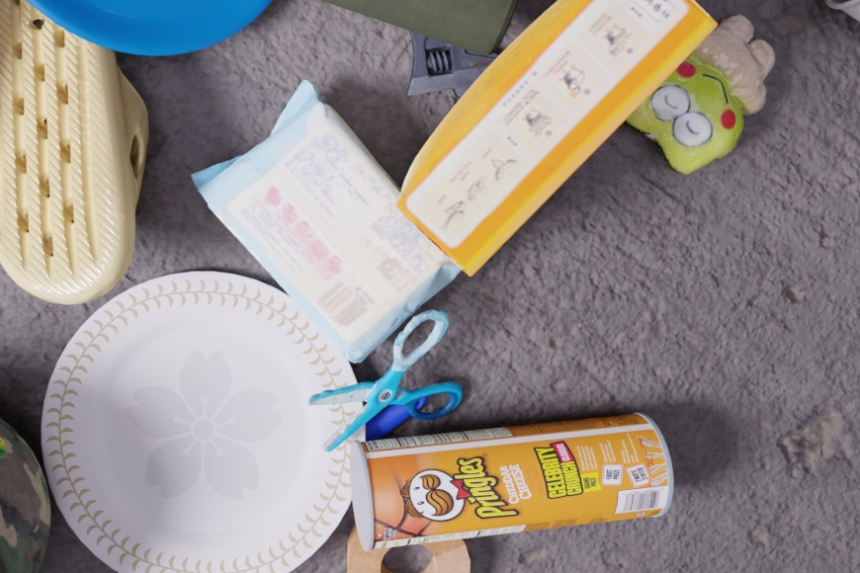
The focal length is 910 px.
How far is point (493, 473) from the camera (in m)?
0.611
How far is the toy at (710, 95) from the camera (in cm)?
64.0
